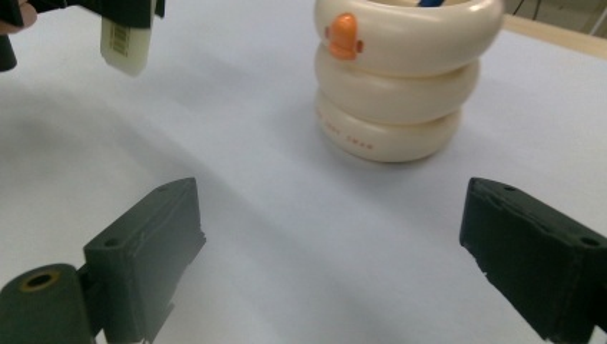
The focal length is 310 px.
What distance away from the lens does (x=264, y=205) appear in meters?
0.192

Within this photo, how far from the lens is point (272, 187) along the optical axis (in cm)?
20.2

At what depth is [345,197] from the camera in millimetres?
195

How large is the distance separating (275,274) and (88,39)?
1.202 ft

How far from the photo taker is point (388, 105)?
17.3cm

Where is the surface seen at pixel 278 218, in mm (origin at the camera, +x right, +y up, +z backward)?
(-15, -28, -185)

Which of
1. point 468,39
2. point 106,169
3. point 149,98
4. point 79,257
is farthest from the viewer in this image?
point 149,98

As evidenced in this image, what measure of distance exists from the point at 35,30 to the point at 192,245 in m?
0.451

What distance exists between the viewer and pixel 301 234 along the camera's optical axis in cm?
17.8

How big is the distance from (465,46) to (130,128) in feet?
0.779

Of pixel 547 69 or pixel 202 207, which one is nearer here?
pixel 202 207

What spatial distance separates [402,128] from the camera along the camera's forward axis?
18.6 cm

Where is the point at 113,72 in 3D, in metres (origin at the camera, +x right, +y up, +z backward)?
(-0.186, 0.098, -0.304)

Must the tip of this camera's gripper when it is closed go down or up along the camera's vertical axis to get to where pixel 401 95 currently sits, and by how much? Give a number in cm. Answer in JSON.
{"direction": "up", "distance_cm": 4.8}

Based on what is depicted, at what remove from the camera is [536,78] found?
27.5 centimetres

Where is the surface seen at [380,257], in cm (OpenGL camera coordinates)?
(4.1, -4.6, -16.7)

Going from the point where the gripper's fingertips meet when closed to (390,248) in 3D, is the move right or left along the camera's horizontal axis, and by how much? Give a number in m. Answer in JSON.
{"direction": "right", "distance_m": 0.039}

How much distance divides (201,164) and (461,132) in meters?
0.191

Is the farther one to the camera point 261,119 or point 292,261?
point 261,119

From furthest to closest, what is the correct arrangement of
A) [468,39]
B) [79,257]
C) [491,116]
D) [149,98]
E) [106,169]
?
[149,98]
[491,116]
[106,169]
[79,257]
[468,39]

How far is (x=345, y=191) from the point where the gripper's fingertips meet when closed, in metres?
0.087

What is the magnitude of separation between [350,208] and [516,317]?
9.6 cm

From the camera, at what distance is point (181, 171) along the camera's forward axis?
0.214 m

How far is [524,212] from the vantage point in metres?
0.072

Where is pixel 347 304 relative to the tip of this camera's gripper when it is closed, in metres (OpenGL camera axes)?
(0.013, -0.058, -0.039)

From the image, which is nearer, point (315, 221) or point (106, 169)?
point (315, 221)

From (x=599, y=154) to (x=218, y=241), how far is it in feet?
0.850
